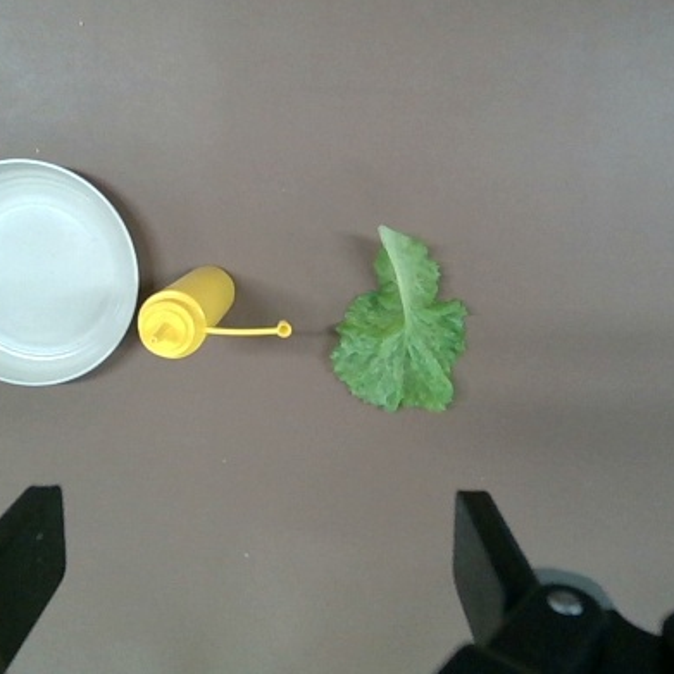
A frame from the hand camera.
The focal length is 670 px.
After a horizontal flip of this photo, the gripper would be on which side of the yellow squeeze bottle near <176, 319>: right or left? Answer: left
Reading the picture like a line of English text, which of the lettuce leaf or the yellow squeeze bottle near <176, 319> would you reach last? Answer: the lettuce leaf
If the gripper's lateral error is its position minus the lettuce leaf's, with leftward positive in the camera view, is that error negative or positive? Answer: positive
